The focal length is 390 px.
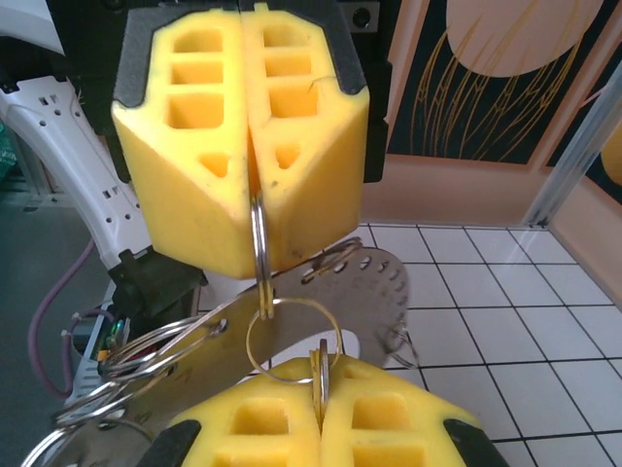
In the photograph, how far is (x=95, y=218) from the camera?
387 mm

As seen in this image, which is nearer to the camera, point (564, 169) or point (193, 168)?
point (193, 168)

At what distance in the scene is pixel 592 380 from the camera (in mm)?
536

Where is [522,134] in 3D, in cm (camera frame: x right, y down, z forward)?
(41.3, -20.0, 74.3)

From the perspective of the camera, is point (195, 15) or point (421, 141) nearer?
point (195, 15)

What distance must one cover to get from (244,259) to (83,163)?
388 millimetres

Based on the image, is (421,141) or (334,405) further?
(421,141)

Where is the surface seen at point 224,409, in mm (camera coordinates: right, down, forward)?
(-15, 30, 68)

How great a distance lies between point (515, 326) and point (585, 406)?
0.433 feet

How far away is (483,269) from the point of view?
687mm

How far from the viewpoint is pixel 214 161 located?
0.223ft

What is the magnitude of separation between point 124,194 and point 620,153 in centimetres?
83.5

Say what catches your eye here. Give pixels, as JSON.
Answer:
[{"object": "edge-on wire ring", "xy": [259, 286]}]

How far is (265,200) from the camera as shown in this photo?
0.063m

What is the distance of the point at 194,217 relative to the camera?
0.069 meters

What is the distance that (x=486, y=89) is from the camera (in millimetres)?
674

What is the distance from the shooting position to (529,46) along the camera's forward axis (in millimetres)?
633

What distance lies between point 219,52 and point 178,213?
0.144ft
